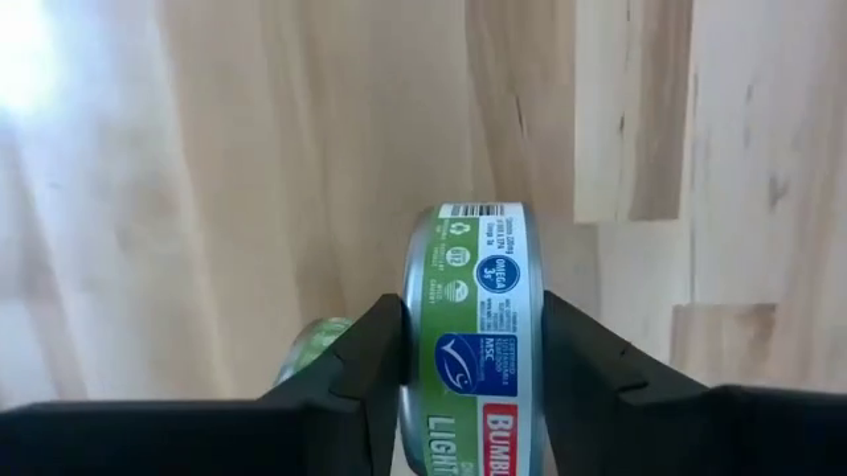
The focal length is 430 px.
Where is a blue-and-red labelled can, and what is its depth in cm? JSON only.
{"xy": [471, 418], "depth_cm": 9.0}
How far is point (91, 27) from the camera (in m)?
0.192
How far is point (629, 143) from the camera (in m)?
0.179
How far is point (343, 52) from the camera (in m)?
0.183
